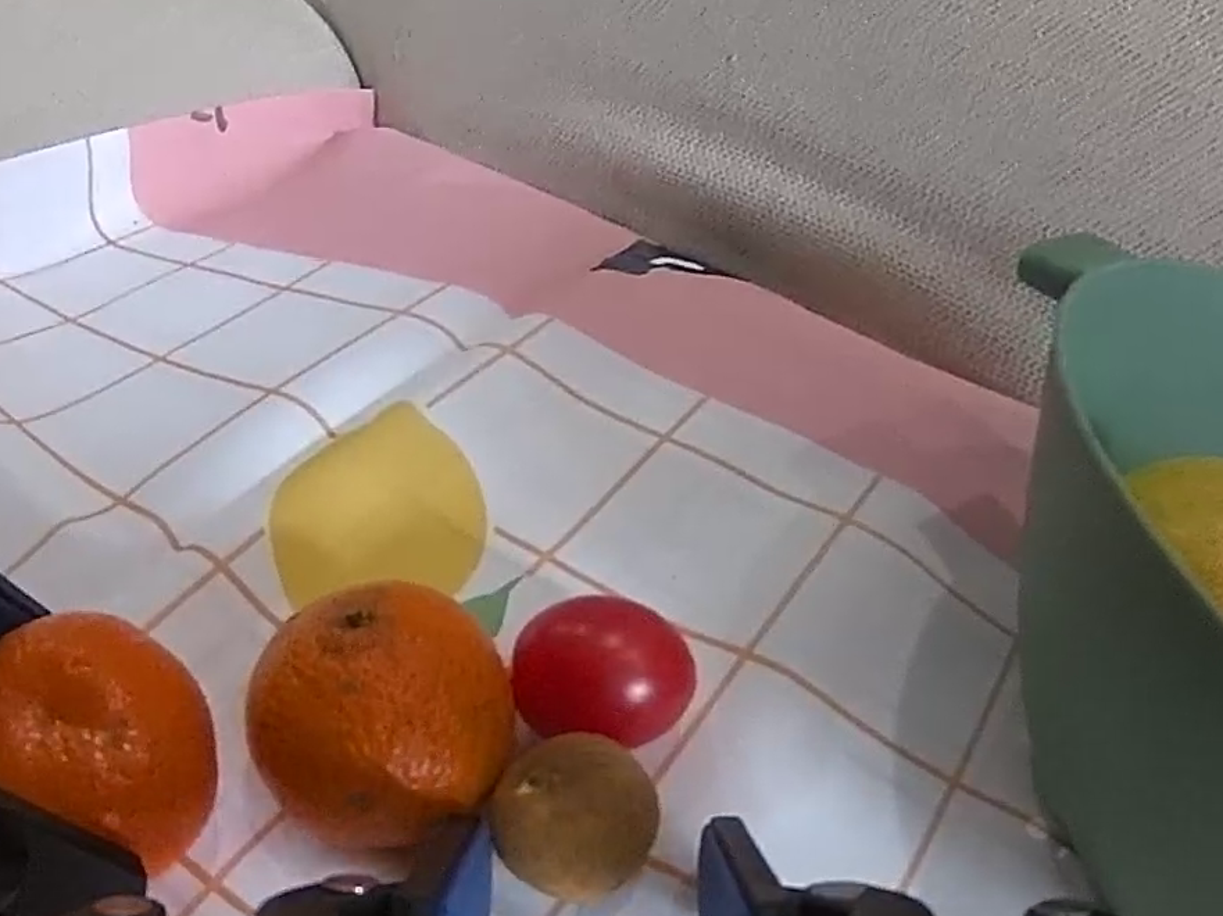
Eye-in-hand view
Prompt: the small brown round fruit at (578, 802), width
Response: About 2.5 cm.

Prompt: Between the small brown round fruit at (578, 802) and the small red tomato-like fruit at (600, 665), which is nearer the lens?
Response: The small brown round fruit.

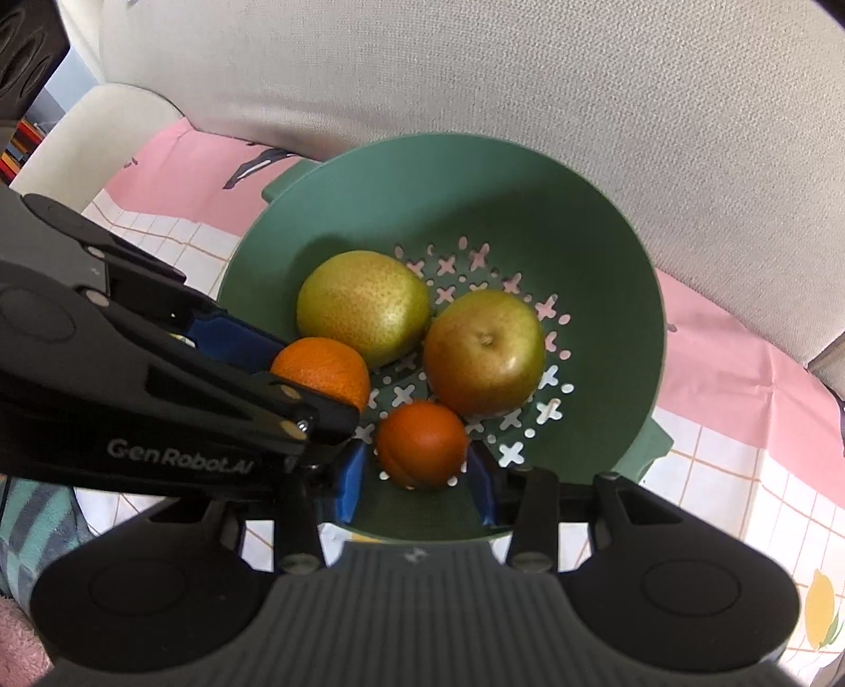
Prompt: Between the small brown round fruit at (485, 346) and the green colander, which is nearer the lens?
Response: The small brown round fruit.

